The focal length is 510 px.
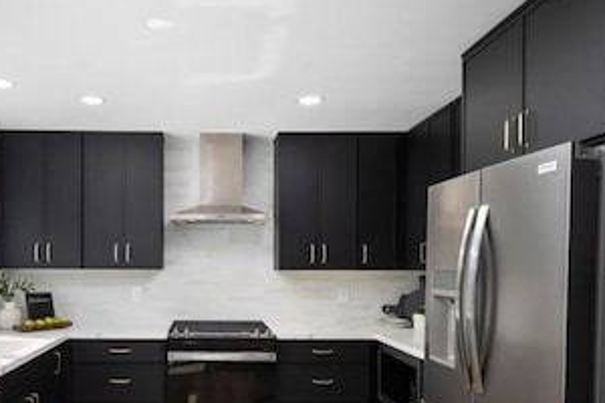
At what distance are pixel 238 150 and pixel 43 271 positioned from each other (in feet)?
6.15

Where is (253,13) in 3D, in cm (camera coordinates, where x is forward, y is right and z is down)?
(218, -23, -74)

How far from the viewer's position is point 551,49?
6.92 feet

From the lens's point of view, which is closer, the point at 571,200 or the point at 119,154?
the point at 571,200

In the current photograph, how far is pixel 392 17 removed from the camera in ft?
7.62

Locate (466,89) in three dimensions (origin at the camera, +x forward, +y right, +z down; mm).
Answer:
(2706, 725, -495)

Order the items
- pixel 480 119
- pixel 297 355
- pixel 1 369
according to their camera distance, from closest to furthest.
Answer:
pixel 1 369
pixel 480 119
pixel 297 355

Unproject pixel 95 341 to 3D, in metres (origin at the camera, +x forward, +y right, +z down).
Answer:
(3.29, -1.47, 0.99)

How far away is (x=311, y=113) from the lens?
3688 mm

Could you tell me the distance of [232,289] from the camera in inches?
163

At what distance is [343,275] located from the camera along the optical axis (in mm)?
4385

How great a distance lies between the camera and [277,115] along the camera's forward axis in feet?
12.1

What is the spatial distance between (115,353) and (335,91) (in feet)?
7.40

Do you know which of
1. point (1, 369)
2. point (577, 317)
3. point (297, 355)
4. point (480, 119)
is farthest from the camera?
point (297, 355)

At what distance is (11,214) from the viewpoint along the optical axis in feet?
11.7

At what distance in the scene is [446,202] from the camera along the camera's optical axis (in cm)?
239

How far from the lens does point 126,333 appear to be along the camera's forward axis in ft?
11.2

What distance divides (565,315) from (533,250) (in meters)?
0.23

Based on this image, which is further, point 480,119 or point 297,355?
point 297,355

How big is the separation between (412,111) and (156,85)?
1759 millimetres

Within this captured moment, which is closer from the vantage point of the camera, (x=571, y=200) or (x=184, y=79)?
(x=571, y=200)

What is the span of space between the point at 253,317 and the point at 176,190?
1238mm

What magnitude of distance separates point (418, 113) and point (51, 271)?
119 inches
